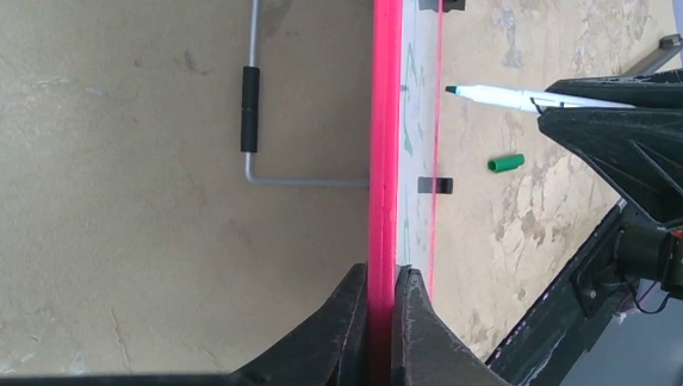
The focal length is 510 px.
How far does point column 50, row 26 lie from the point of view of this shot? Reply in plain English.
In camera coordinates, point column 50, row 26 has a depth of 27.8 cm.

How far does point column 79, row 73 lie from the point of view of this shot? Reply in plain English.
In camera coordinates, point column 79, row 73 has a depth of 28.6 cm.

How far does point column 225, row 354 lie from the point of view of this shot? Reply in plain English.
In camera coordinates, point column 225, row 354 has a depth of 34.6 cm.

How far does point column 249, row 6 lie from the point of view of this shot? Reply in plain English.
In camera coordinates, point column 249, row 6 has a depth of 33.0 cm.

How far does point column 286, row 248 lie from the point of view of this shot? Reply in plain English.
In camera coordinates, point column 286, row 248 has a depth of 36.3 cm.

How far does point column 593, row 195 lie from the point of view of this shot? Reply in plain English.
In camera coordinates, point column 593, row 195 has a depth of 57.6 cm.

